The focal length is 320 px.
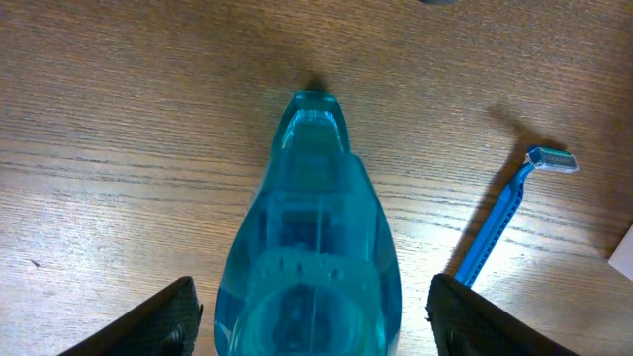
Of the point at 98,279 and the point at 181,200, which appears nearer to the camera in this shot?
the point at 181,200

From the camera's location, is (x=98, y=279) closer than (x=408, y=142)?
No

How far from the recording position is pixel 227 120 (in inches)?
6.96

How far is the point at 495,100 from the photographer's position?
0.575 ft

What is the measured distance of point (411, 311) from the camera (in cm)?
23.2

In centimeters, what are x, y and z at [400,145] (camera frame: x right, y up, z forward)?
(4.8, 1.9, 18.5)

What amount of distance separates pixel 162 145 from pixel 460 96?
0.168 meters

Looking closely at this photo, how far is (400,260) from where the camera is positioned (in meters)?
0.214

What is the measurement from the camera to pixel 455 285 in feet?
0.274

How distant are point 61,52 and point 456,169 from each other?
0.731 ft

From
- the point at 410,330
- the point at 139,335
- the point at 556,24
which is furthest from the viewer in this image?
the point at 410,330

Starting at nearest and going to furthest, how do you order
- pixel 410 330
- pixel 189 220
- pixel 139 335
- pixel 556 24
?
pixel 139 335 < pixel 556 24 < pixel 189 220 < pixel 410 330

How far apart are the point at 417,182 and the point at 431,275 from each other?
0.236 feet

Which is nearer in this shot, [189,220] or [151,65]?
[151,65]

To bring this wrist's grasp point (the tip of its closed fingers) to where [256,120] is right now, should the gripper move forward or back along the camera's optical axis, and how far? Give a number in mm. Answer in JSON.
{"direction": "forward", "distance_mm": 82}

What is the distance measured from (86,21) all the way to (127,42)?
2.0cm

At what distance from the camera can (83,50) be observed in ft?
0.531

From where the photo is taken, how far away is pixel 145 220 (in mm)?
199

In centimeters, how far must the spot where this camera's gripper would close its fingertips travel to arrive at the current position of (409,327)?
17.7

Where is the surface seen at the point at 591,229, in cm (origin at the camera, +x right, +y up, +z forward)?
(18.0, -3.4, 20.8)

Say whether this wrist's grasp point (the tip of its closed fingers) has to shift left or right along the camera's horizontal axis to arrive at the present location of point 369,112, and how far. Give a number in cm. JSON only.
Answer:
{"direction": "right", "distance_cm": 3.0}

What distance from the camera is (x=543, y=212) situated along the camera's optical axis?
0.664 feet

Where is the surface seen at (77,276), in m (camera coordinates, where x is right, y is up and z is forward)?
(-0.162, -0.066, 0.215)

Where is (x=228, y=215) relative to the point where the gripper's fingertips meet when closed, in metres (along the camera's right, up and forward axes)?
(-0.054, 0.011, 0.103)

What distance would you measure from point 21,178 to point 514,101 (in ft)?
0.938

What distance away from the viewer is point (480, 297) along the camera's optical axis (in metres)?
0.077

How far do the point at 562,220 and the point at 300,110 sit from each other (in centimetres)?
18.2
